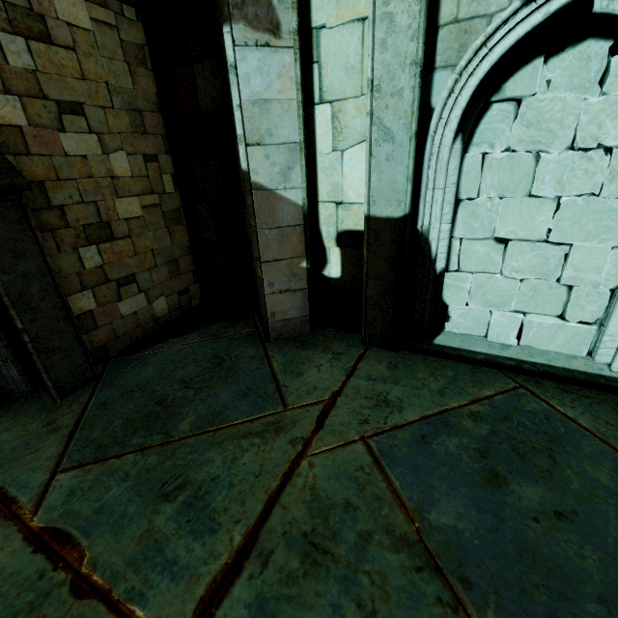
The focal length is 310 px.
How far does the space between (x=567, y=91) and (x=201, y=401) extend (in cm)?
547

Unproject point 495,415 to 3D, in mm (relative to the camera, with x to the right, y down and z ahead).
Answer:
(2093, 1195, 3461)

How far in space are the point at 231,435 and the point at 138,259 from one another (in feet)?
11.3

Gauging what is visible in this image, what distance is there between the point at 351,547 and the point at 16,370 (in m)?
4.64

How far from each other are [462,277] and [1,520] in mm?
5709

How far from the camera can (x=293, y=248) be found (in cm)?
467

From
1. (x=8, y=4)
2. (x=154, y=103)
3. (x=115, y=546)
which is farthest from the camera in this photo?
(x=154, y=103)

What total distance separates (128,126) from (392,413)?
18.2ft

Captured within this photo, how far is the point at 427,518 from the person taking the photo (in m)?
2.52

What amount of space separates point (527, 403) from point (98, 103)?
677 cm

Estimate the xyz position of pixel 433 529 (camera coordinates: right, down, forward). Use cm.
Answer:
(98, 174, 244)

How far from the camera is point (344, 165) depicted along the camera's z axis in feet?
14.0

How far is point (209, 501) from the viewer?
2.74 meters

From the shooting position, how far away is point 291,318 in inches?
202

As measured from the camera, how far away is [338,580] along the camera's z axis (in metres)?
2.17

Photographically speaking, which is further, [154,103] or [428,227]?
[154,103]

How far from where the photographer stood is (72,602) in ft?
7.04

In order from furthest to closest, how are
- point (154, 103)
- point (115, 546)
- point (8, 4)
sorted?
point (154, 103) > point (8, 4) > point (115, 546)

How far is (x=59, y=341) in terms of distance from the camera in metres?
3.96

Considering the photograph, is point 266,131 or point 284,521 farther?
point 266,131

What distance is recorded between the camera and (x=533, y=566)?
7.18 ft

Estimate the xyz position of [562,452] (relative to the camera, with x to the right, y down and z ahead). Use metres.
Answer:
(2.46, 1.39, 3.00)
